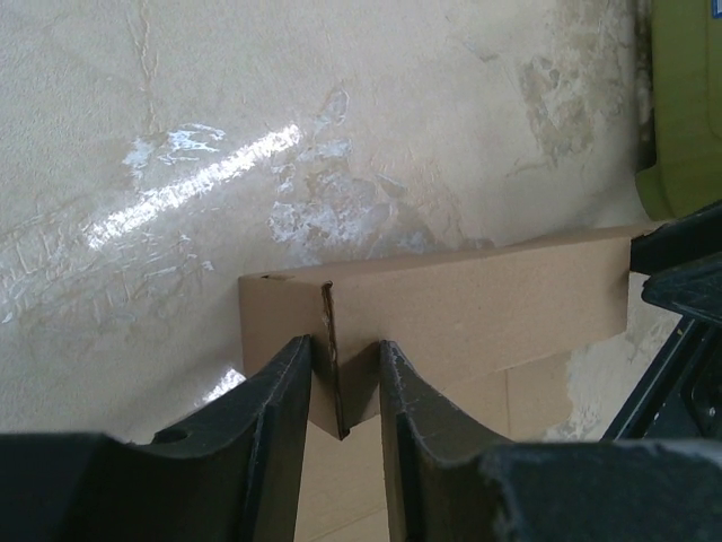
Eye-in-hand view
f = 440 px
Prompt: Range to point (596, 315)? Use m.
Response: Point (596, 315) sits about 0.214 metres away.

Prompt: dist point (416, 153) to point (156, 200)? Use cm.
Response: About 14.9 centimetres apart.

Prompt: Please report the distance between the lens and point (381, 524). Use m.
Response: Point (381, 524) sits about 0.253 metres away.

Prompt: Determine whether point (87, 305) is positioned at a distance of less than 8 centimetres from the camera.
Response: no

